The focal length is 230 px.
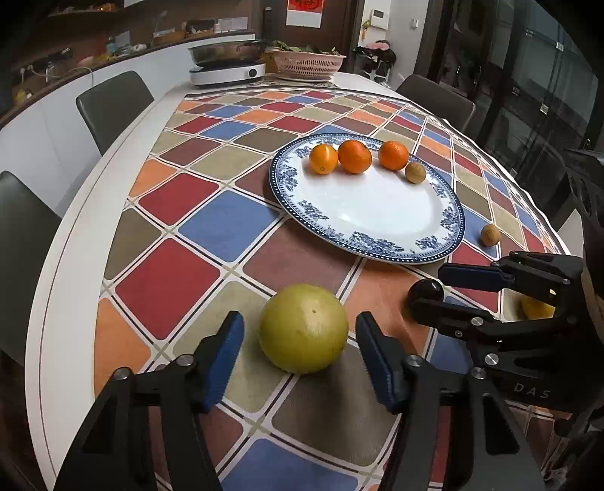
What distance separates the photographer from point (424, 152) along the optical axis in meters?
0.325

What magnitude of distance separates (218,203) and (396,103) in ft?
2.144

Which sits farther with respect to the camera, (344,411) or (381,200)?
(381,200)

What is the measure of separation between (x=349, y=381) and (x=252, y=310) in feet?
0.249

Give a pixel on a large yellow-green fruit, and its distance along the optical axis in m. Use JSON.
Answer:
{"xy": [304, 328], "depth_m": 0.100}

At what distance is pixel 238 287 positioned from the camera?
0.510ft

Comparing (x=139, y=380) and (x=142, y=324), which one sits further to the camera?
(x=142, y=324)

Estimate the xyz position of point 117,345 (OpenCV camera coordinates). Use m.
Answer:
(-0.127, 0.062, 0.116)

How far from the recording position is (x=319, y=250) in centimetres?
18.0

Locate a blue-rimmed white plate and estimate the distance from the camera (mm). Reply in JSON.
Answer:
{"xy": [378, 223], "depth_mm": 199}

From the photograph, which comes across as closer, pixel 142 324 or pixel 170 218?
pixel 142 324

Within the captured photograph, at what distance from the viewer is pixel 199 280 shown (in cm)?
15.5

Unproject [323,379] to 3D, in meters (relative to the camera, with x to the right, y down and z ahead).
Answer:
(0.014, 0.072, 0.123)

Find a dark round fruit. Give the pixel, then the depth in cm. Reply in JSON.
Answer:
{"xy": [427, 290], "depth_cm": 14.1}

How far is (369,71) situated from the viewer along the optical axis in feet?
4.979

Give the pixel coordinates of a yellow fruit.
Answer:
(536, 307)

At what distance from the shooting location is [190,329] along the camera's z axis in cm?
13.3

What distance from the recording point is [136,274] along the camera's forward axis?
0.497ft

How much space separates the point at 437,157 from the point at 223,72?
587 mm

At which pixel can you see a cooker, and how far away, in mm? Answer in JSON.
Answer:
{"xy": [227, 68], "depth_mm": 467}

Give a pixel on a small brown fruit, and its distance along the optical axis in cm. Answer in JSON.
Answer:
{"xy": [415, 173], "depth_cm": 23.7}

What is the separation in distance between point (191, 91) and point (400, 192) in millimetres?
658

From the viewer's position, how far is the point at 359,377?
0.408ft
